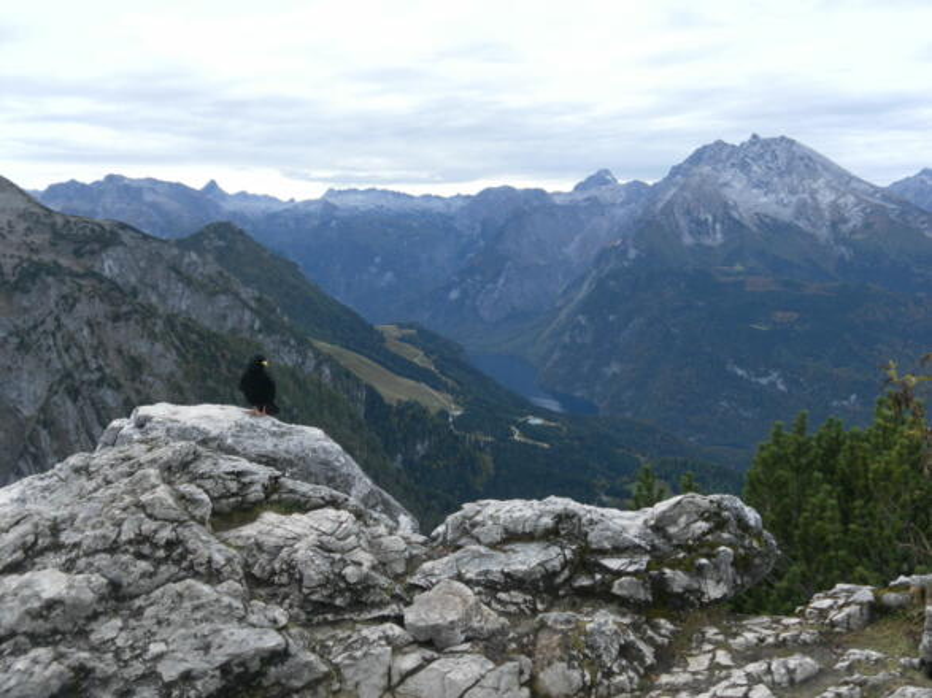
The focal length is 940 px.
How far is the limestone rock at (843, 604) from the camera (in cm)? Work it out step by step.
Edge pixels: (802, 609), (874, 608)
Physical size: about 30.9 cm
Size in the image = sqrt((874 - 802)^2 + (609 - 608)^2) = 72 px
Depth = focal length * physical size / size in the image = 940 * 30.9 / 72 = 403.4 cm
